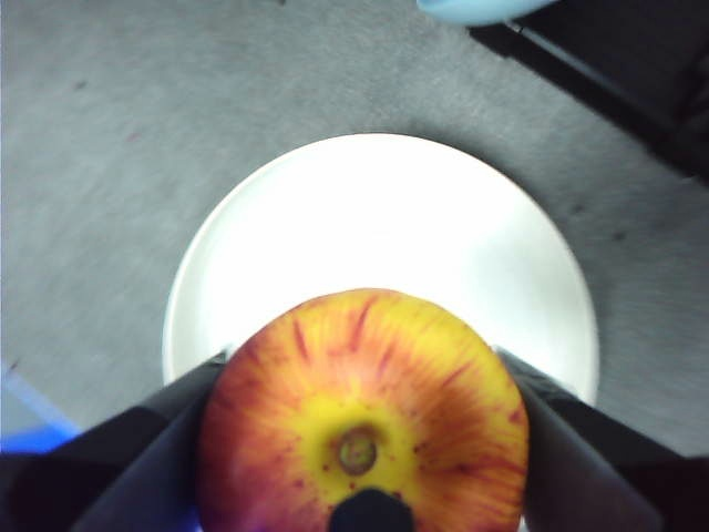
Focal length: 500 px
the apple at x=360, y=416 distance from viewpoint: 8.7 centimeters
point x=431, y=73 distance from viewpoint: 26.9 centimeters
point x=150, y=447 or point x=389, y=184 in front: point x=150, y=447
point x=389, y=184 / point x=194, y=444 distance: 17.9 centimeters
